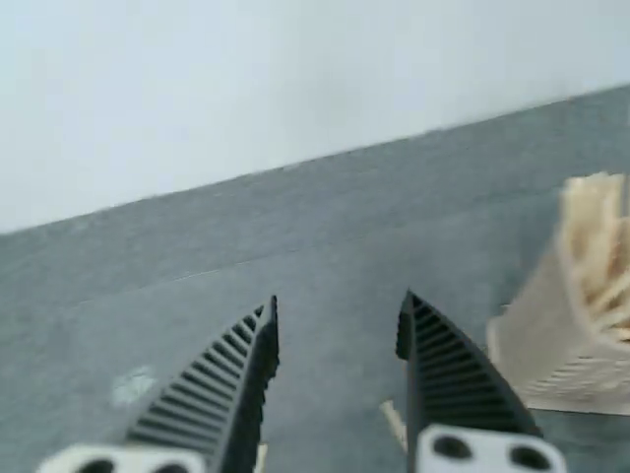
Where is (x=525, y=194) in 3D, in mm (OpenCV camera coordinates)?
(207, -41, 435)

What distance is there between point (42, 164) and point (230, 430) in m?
0.425

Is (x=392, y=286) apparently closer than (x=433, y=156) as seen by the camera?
Yes

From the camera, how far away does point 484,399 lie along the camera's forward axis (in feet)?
0.283

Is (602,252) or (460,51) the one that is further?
(460,51)

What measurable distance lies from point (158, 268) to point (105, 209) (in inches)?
3.98

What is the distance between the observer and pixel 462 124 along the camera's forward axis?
1.624 ft

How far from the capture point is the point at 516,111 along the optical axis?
0.496 m

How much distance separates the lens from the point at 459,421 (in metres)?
0.082

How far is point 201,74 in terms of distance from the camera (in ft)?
1.240

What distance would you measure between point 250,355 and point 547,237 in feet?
1.259

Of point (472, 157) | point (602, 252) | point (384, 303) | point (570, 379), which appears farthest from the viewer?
point (472, 157)

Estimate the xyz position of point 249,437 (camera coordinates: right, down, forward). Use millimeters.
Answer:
(-13, 42, 94)

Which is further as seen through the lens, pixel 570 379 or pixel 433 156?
pixel 433 156

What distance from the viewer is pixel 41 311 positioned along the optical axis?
0.408 m

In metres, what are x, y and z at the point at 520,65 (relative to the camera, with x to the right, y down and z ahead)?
(0.211, -0.174, 0.454)

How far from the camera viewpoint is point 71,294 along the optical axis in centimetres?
41.5

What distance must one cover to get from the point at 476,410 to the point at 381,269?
1.051ft

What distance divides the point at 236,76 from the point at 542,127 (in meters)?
0.327

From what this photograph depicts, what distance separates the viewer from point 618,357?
23.2 cm

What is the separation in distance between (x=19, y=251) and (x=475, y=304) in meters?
0.437

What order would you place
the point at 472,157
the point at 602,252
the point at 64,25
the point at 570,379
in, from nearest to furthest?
the point at 602,252 < the point at 570,379 < the point at 64,25 < the point at 472,157

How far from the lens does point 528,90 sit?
48.4 centimetres
